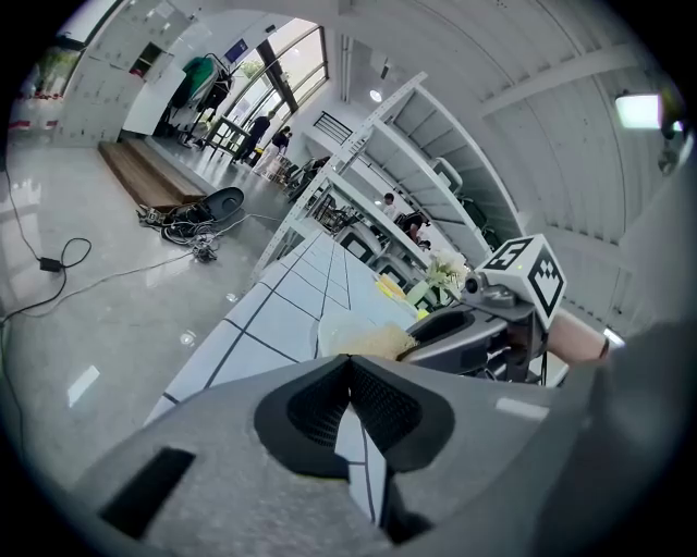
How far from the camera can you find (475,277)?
0.517ft

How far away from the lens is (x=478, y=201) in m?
1.285

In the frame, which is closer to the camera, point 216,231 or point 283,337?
point 283,337

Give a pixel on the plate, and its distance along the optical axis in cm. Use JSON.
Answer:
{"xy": [343, 332], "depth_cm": 19.7}

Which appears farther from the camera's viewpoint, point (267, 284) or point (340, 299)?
point (340, 299)

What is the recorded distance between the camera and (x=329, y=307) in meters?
0.236

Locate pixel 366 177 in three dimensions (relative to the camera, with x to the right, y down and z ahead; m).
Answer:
(0.725, -3.971, 6.098)

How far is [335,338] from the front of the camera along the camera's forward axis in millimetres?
176

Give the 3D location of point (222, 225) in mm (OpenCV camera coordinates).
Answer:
(-1186, -467, 1294)

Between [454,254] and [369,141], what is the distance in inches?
43.20

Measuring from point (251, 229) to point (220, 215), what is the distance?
0.325 meters

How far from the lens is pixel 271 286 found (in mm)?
178

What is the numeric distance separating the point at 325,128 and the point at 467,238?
7.543 m

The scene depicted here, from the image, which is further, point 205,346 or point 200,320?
point 200,320

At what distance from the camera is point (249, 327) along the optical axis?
0.119 metres

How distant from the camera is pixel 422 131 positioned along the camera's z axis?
104.6cm

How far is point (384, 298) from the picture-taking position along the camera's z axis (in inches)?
19.36

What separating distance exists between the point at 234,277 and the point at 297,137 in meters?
6.871
